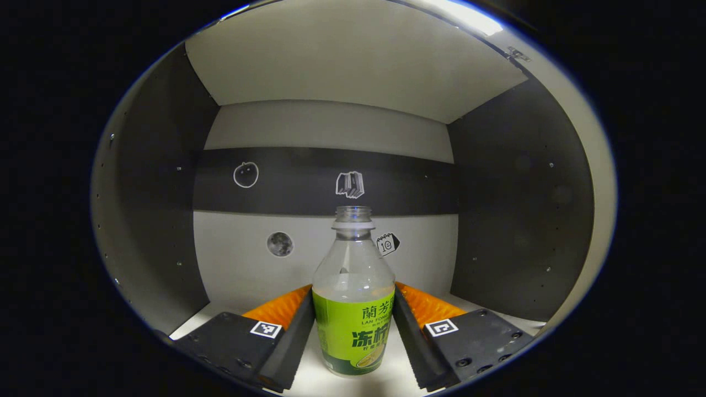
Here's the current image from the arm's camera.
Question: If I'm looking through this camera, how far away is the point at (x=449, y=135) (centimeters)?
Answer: The point at (x=449, y=135) lies at roughly 32.6 centimeters from the camera.

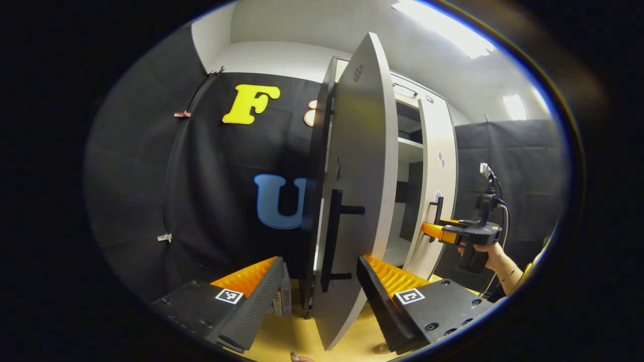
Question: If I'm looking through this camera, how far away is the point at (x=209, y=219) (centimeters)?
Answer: The point at (x=209, y=219) lies at roughly 62.6 centimeters from the camera.

